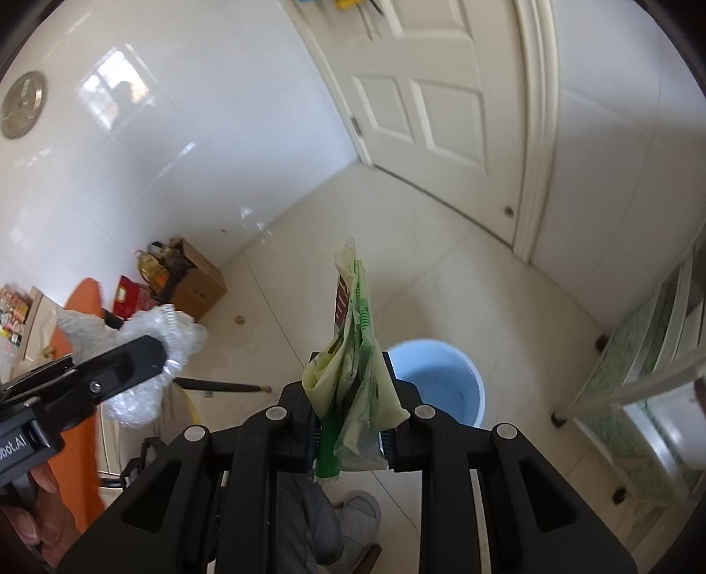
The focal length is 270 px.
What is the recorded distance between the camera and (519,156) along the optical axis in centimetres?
53.2

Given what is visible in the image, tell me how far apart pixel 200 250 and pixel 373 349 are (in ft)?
4.481

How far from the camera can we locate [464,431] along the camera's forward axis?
0.071 metres

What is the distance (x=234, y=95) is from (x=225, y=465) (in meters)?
1.238

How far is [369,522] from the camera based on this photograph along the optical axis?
0.537 m

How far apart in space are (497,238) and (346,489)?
3.210 ft

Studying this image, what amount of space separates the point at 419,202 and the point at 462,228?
9.23 inches

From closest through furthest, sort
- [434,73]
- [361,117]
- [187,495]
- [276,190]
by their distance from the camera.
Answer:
[187,495] < [434,73] < [361,117] < [276,190]

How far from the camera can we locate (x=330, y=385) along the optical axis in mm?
85

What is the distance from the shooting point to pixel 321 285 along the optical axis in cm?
104.8

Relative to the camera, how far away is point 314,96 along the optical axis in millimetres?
1033

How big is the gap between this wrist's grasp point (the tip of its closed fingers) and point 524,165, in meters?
0.709

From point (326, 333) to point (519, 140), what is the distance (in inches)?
32.86

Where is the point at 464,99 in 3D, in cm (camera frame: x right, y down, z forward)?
(31.2, -50.3, 53.7)

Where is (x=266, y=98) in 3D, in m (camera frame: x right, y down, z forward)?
(-0.341, -0.830, 0.930)

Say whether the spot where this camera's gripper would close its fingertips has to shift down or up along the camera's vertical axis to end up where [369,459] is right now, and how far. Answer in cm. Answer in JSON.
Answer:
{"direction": "down", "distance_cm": 2.1}

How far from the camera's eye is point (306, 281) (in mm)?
1080

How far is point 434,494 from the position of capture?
46 millimetres

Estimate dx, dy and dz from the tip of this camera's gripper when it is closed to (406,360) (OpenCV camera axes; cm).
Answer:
(13.6, 12.0, 47.1)

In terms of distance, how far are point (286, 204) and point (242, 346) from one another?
755 mm

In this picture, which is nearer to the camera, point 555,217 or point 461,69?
point 461,69

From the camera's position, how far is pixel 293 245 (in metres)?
1.213

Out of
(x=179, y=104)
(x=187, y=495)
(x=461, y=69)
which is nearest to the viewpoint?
(x=187, y=495)

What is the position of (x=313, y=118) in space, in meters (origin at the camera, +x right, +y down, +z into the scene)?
(-0.156, -0.824, 1.113)

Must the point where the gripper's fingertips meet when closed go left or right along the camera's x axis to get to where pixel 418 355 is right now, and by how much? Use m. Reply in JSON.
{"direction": "right", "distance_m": 0.165}

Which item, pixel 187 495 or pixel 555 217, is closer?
pixel 187 495

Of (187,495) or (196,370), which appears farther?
(196,370)
